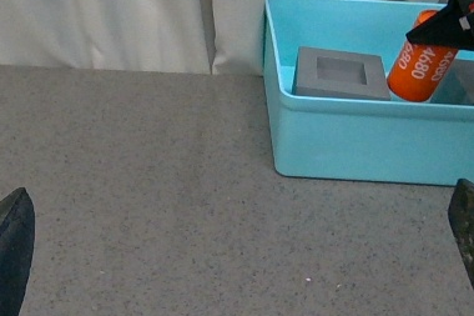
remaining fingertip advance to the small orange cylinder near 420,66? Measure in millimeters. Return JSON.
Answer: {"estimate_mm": 361}
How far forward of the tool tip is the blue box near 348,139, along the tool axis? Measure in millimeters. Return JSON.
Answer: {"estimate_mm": 310}
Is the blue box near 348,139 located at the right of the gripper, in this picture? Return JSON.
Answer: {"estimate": true}
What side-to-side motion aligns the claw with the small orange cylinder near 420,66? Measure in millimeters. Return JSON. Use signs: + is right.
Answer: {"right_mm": 218}
